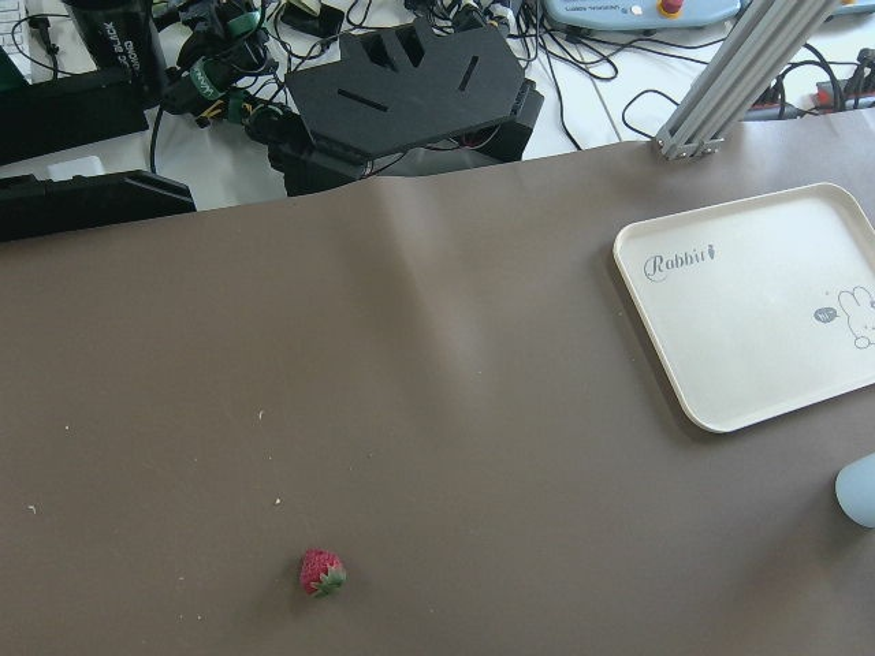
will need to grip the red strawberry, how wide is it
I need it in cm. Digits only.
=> 3.2
